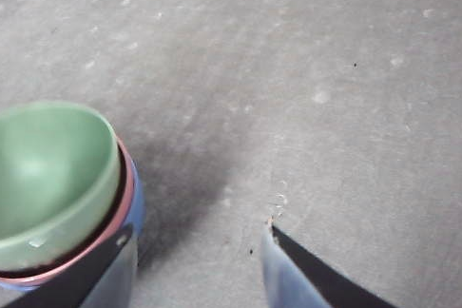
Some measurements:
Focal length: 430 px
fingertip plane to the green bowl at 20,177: 9.0 in
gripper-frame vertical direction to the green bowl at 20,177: Down
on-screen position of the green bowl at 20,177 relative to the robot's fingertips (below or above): Above
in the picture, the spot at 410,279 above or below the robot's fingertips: Below
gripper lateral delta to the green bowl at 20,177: Left: 6.2 in
